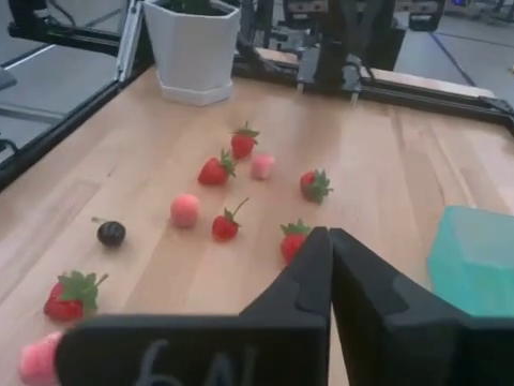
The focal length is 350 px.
**Question:** If this photo were mirrored horizontally, would the small red strawberry at (x=315, y=182) appear to the left or right of the pink fruit at (x=186, y=203)?
**Answer:** Left.

**Question:** In the picture, if the pink fruit at (x=186, y=203) slid a little to the left, would the sideways gap between the pink fruit at (x=186, y=203) and the small red strawberry at (x=315, y=182) widen?
**Answer:** Yes.

